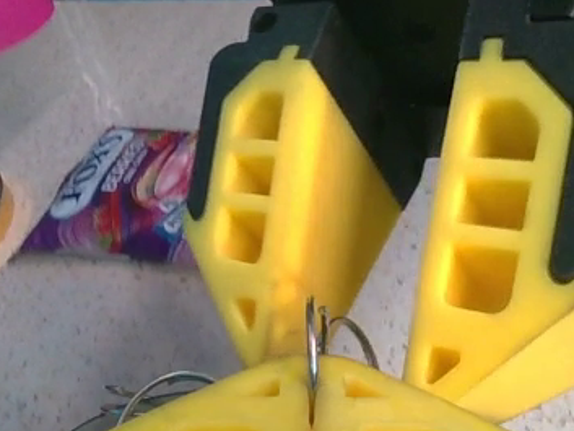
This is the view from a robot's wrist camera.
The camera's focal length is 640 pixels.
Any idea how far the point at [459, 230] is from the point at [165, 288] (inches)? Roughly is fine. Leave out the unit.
13
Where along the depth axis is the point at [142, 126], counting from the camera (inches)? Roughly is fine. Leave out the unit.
21
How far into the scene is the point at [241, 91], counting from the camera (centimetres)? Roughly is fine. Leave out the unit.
13
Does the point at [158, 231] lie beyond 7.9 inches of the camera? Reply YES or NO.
YES
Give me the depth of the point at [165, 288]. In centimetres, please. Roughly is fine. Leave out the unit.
40
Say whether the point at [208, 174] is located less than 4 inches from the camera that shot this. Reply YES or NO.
NO
